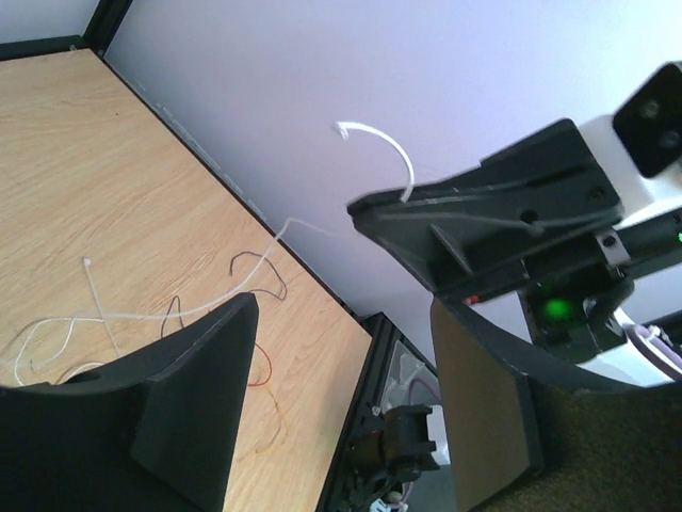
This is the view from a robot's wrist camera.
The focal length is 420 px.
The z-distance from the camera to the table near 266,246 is 0.735 m.
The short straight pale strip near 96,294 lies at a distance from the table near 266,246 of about 0.301 m.
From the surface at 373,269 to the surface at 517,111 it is 0.382 m.
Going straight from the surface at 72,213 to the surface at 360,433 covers 0.516 m.
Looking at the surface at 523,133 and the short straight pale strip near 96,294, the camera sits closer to the short straight pale strip near 96,294.
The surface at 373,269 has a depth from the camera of 0.834 m.
